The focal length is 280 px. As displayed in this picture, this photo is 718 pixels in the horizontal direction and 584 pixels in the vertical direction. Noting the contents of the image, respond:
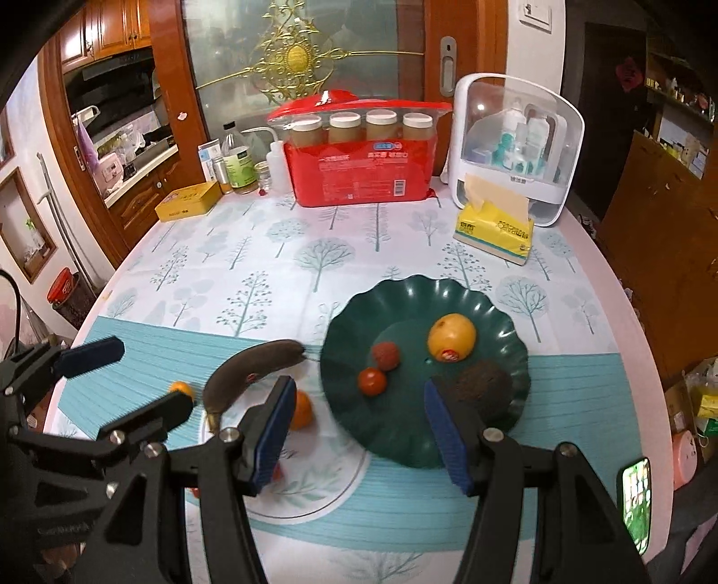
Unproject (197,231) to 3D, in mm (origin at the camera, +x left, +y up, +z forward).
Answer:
(375, 179, 534)

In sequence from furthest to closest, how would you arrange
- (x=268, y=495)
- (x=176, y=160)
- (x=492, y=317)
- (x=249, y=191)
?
(x=176, y=160), (x=249, y=191), (x=492, y=317), (x=268, y=495)

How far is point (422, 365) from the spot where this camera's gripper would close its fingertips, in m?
0.191

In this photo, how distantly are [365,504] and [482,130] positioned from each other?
2.068ft

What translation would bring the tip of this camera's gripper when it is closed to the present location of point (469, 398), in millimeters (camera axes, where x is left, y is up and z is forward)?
(-100, -47, 102)

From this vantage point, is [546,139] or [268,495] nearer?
[268,495]

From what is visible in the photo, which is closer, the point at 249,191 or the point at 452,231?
the point at 452,231

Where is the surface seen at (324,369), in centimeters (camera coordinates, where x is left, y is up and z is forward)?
(3.9, -6.5, 28.8)

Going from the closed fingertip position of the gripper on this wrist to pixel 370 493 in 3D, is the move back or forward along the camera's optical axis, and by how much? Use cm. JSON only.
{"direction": "forward", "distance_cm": 9.5}

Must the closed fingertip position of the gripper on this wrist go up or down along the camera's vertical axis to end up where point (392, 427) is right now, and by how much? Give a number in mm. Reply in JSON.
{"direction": "down", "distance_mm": 85}

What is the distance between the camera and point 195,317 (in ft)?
1.227

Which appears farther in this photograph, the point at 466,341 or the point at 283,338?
the point at 283,338

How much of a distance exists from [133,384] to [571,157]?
85.0 cm

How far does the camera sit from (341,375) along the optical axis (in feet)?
0.964

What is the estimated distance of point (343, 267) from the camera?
1.387 ft

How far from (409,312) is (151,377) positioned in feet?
1.265

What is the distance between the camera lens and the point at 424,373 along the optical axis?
298mm

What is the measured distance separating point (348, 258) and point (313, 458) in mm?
303

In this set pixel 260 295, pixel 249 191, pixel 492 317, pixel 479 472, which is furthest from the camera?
pixel 249 191

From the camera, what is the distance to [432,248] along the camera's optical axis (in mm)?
443

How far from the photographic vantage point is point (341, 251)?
44.9 cm

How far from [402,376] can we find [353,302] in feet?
0.362

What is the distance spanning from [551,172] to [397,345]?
1.511 ft

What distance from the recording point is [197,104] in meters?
0.495

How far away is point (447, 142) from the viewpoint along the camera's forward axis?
56.0cm

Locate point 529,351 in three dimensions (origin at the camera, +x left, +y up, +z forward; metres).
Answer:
(-0.224, -0.056, 0.311)

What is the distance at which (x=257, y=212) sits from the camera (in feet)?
1.827
